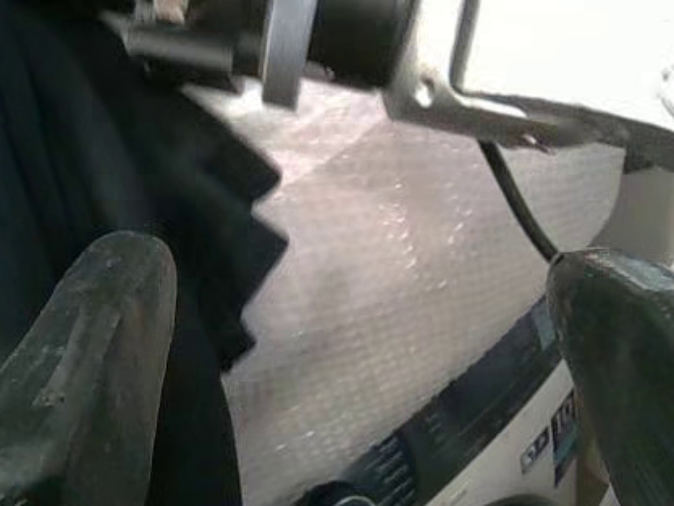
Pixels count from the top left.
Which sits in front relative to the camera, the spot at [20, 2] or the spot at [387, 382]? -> spot at [20, 2]
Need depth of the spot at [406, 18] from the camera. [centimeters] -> 14.2
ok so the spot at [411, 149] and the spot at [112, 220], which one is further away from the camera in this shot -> spot at [411, 149]
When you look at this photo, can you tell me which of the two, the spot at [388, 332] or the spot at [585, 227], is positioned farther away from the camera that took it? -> spot at [585, 227]
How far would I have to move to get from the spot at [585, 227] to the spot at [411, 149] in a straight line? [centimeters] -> 20.4
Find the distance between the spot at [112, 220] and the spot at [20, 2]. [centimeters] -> 6.3
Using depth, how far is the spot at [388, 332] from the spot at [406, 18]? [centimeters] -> 20.8
